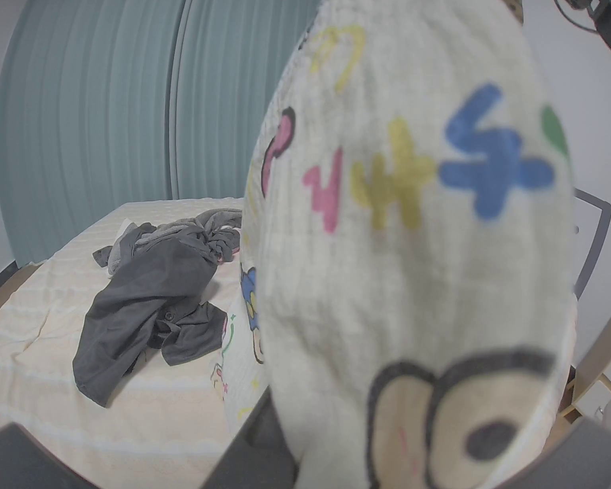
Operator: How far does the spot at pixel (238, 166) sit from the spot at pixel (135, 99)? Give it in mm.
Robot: 840 millimetres
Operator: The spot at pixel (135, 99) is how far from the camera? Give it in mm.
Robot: 894 millimetres
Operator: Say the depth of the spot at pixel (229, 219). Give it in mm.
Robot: 520 millimetres
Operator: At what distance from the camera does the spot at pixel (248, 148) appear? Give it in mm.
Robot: 1335 millimetres
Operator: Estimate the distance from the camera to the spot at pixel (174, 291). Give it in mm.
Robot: 243 millimetres
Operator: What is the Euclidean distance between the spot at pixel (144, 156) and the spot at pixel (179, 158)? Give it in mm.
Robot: 239 millimetres
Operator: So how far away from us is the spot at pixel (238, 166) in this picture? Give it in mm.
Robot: 1354 millimetres
